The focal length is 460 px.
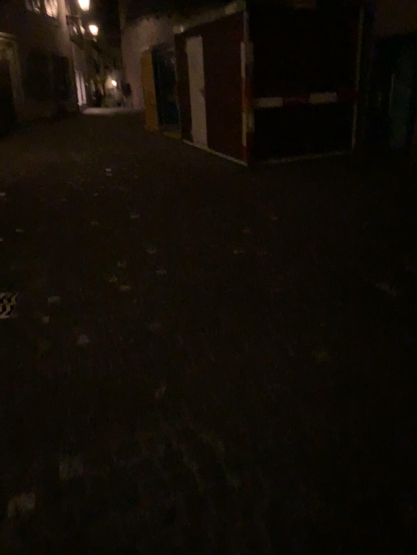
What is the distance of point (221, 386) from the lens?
2.23 meters

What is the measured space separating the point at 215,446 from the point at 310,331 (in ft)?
3.34

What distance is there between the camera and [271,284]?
129 inches

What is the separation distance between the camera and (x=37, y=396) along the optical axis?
2238 millimetres

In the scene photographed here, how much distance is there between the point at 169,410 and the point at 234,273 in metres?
1.58

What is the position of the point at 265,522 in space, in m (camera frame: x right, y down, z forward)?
(0.19, 0.84, 1.55)

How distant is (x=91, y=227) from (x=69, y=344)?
240 centimetres

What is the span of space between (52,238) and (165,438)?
322cm

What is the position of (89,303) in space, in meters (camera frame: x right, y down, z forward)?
(-0.81, 0.22, 3.18)

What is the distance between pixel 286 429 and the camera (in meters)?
1.93

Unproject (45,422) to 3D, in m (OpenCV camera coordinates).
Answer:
(-0.72, 0.67, 2.06)

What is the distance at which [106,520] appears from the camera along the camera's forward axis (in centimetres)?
158

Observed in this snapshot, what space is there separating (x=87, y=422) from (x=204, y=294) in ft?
4.42

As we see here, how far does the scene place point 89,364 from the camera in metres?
2.48

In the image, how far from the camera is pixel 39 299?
10.9 ft

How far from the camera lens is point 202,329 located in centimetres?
275

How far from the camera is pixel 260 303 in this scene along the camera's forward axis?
3.00 metres
